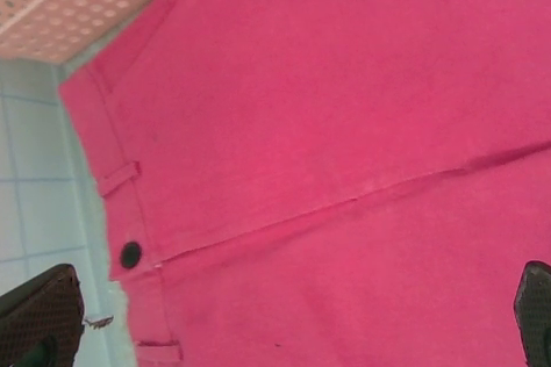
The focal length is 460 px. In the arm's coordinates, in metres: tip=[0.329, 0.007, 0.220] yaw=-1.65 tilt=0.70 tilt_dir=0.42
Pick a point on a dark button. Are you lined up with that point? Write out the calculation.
Dark button: at (131, 252)
Spot straight below the gripper: (425, 223)
Offset right in the picture ≈ -0.239 m
Offset up in the picture ≈ -0.027 m
Picture right, in the arm's axes = (cos(yaw), sin(yaw)) = (cos(-1.65), sin(-1.65)) = (-0.079, -0.997)
Picture up, in the arm's axes = (-sin(yaw), cos(yaw)) = (0.997, -0.079)
Move = offset right * picture right + offset up * picture up = -0.239 * (-0.079, -0.997) + (-0.027) * (0.997, -0.079) = (-0.008, 0.240) m
New position = tip + move = (0.329, 0.007) + (-0.008, 0.240) = (0.321, 0.247) m
Distance to move = sqrt((-0.008)^2 + 0.240^2) = 0.240 m
Lined up (within 0.02 m)? 0.240 >= 0.02, so no
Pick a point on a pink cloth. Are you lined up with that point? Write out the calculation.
Pink cloth: at (309, 128)
Spot straight below the gripper: (425, 223)
Offset right in the picture ≈ -0.076 m
Offset up in the picture ≈ 0.066 m
Picture right, in the arm's axes = (cos(yaw), sin(yaw)) = (cos(-1.65), sin(-1.65)) = (-0.079, -0.997)
Picture up, in the arm's axes = (-sin(yaw), cos(yaw)) = (0.997, -0.079)
Move = offset right * picture right + offset up * picture up = -0.076 * (-0.079, -0.997) + 0.066 * (0.997, -0.079) = (0.072, 0.071) m
New position = tip + move = (0.329, 0.007) + (0.072, 0.071) = (0.401, 0.078) m
Distance to move = sqrt(0.072^2 + 0.071^2) = 0.101 m
Lined up (within 0.02 m)? 0.101 >= 0.02, so no
